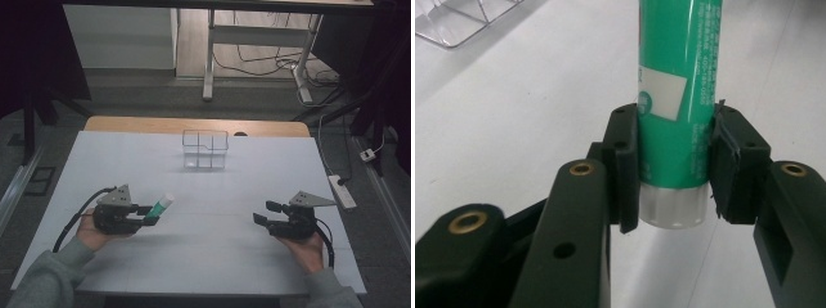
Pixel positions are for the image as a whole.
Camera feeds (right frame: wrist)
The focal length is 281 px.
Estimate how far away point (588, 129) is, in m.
0.206
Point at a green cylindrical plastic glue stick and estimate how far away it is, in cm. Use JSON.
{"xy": [678, 97], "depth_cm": 8.8}
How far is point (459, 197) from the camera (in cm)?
17.0
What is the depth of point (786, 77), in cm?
25.7
